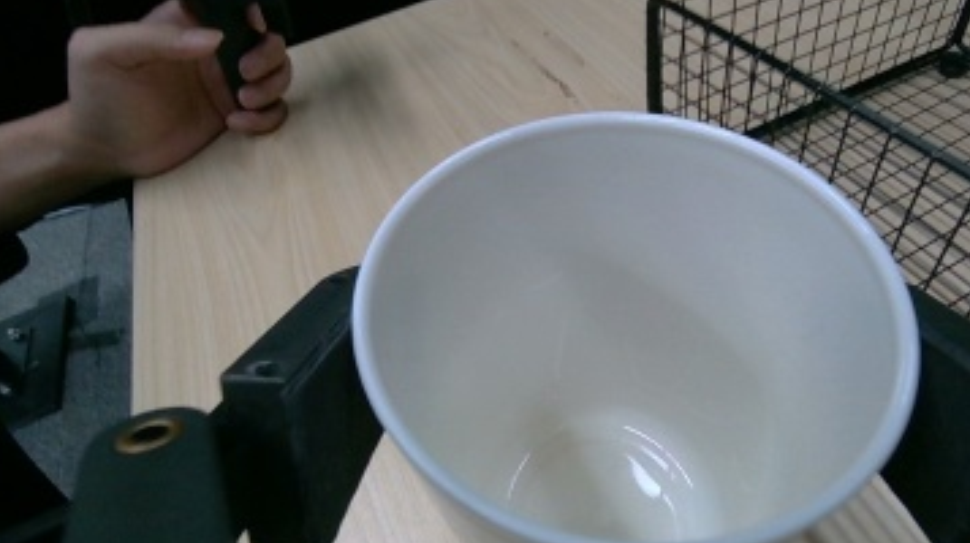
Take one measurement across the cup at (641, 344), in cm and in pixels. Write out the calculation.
Actual size ≈ 6.3 cm
Edge pixels: (354, 344), (919, 344)
Size in the image = 919 − 354 = 565 px
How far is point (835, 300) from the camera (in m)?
0.079
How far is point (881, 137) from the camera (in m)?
0.304
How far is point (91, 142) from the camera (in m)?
0.331
